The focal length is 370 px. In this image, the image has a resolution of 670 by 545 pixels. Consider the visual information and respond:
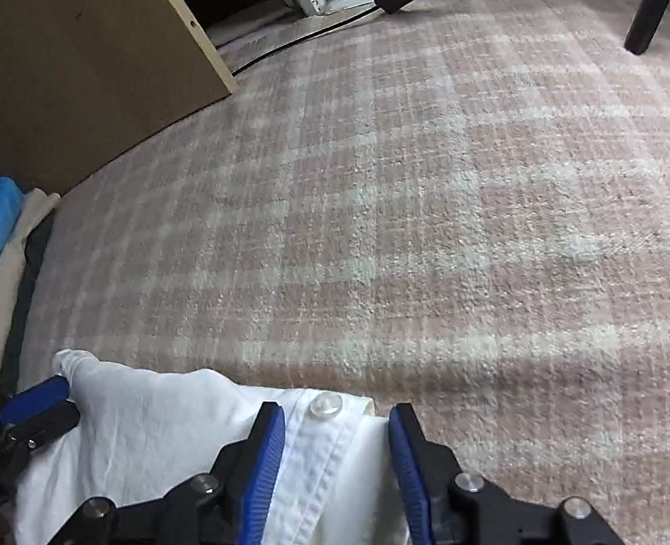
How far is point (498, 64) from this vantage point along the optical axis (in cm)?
18.6

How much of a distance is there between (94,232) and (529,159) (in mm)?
339

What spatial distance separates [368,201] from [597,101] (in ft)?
0.46

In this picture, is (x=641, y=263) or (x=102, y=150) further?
(x=102, y=150)

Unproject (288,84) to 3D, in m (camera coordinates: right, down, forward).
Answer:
(-0.035, -0.145, 0.259)

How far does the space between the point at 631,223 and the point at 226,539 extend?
0.17 metres

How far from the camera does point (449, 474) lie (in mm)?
78

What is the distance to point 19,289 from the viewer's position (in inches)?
11.80

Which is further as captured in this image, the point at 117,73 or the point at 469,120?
the point at 117,73

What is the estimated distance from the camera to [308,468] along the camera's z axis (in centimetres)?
11.4

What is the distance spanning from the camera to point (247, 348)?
0.532 ft

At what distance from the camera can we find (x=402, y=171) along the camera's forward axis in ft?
0.57

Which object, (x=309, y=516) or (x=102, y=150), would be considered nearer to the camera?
(x=309, y=516)

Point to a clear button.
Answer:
(324, 405)

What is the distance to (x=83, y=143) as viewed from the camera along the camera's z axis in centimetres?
32.2

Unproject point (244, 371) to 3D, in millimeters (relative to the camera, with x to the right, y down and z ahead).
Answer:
(-40, 43, 157)

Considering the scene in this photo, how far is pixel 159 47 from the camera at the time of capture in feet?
0.81

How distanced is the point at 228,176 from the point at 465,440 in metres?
0.20

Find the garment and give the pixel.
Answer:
(152, 439)
